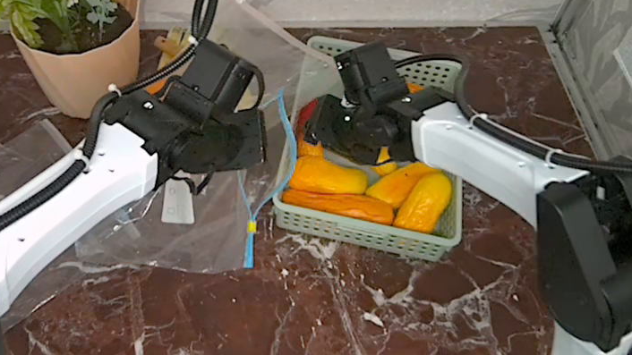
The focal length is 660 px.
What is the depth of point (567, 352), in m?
0.575
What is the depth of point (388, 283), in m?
0.917
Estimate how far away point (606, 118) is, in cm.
115.0
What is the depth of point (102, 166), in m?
0.540
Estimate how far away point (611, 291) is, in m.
0.509
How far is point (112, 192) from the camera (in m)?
0.543
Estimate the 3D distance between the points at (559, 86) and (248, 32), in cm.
55.2
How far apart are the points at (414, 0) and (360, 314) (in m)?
0.609
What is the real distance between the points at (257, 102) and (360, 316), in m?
0.381
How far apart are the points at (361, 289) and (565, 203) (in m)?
0.449
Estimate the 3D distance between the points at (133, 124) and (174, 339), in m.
0.414
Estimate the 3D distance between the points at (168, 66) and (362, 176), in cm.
45.8
